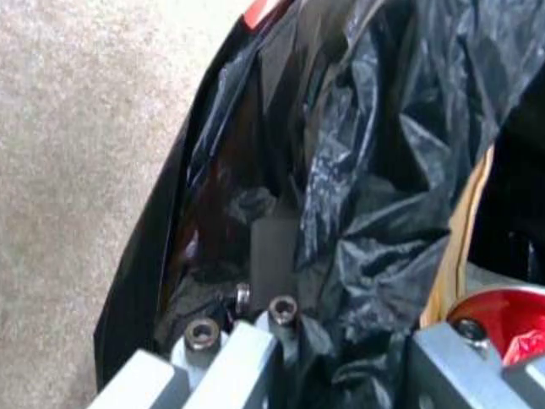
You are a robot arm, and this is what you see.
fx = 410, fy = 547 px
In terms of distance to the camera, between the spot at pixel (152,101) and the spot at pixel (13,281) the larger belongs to the spot at pixel (152,101).
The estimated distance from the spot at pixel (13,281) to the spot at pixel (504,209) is 352 millimetres.
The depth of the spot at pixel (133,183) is 405 millimetres.
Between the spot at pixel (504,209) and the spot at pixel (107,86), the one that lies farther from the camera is the spot at pixel (107,86).
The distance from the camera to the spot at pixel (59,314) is 337 millimetres.
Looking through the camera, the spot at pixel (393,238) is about 92 millimetres away.
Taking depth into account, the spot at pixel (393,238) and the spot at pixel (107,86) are 395 millimetres apart.
